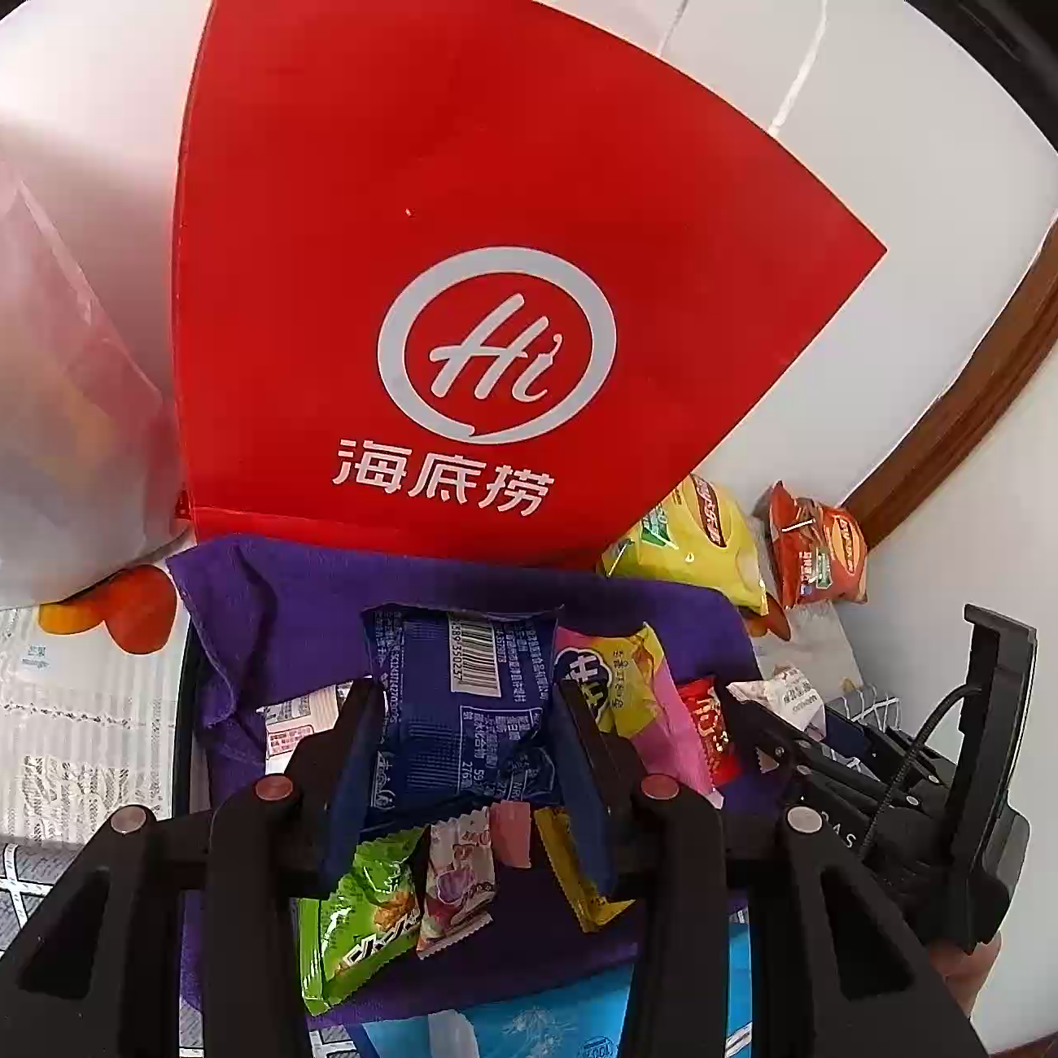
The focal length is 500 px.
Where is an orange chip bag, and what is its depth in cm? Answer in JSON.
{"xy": [819, 548], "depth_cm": 41.0}
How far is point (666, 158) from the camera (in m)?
0.098
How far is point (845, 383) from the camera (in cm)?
34.3
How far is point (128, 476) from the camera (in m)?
0.190
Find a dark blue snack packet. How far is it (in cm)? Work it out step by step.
Pixel: (466, 681)
Endpoints: (386, 721), (543, 719)
Size in the image = √((543 - 386)² + (721 - 719)²) = 157 px
Actual size ≈ 3.7 cm
Depth = focal length · actual size / size in the image = 500 · 3.7 / 157 = 11.8 cm
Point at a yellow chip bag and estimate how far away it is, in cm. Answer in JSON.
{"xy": [692, 538], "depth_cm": 33.1}
